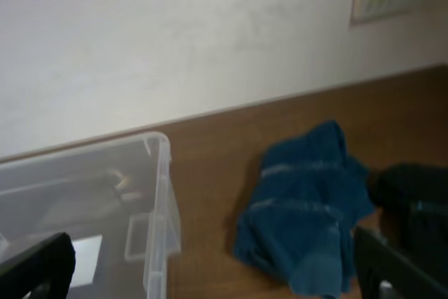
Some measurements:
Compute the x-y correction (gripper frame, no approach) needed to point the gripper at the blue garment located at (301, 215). Go 11.0 cm to the right and 11.9 cm down.
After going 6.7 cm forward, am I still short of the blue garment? Yep.
